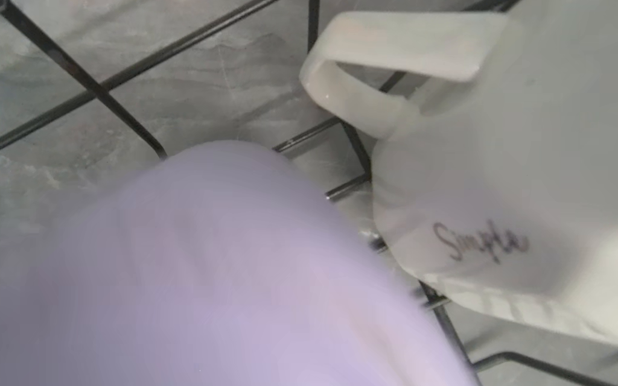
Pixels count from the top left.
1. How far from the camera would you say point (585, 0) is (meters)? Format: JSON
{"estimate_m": 0.071}
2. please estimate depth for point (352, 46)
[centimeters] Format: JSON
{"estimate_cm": 10.7}
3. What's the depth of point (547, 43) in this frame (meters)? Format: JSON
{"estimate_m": 0.076}
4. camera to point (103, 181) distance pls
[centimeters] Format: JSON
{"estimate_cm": 18.5}
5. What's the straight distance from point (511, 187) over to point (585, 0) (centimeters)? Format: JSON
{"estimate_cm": 2.9}
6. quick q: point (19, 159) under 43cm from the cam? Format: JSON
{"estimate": true}
